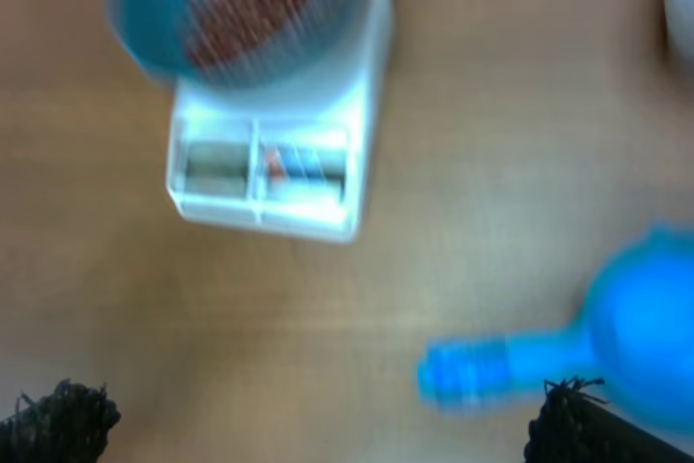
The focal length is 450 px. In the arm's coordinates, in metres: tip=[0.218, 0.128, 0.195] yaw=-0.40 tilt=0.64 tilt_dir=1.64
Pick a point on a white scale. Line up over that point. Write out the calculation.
White scale: at (271, 142)
Going straight down, the gripper lands at: (427, 340)
Gap right in the picture ≈ -0.103 m
Gap up in the picture ≈ 0.137 m
Picture right, in the arm's axes = (cos(yaw), sin(yaw)) = (cos(-0.40), sin(-0.40)) = (0.921, -0.389)
Picture up, in the arm's axes = (-sin(yaw), cos(yaw)) = (0.389, 0.921)
Move = gap right × picture right + gap up × picture up = -0.103 × (0.921, -0.389) + 0.137 × (0.389, 0.921) = (-0.042, 0.166) m
Target = tip + move = (0.218, 0.128) + (-0.042, 0.166) = (0.176, 0.294) m
Distance to move = √((-0.042)² + 0.166²) = 0.171 m
Lined up to begin with (within 0.02 m)? 0.171 ≥ 0.02, so no
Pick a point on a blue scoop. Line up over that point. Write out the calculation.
Blue scoop: at (667, 336)
Going straight down, the gripper lands at: (427, 340)
Gap right in the picture ≈ 0.121 m
Gap up in the picture ≈ 0.008 m
Picture right, in the arm's axes = (cos(yaw), sin(yaw)) = (cos(-0.40), sin(-0.40)) = (0.921, -0.389)
Picture up, in the arm's axes = (-sin(yaw), cos(yaw)) = (0.389, 0.921)
Move = gap right × picture right + gap up × picture up = 0.121 × (0.921, -0.389) + 0.008 × (0.389, 0.921) = (0.115, -0.040) m
Target = tip + move = (0.218, 0.128) + (0.115, -0.040) = (0.333, 0.088) m
Distance to move = √(0.115² + (-0.040)²) = 0.122 m
Lined up to begin with (within 0.02 m)? 0.122 ≥ 0.02, so no
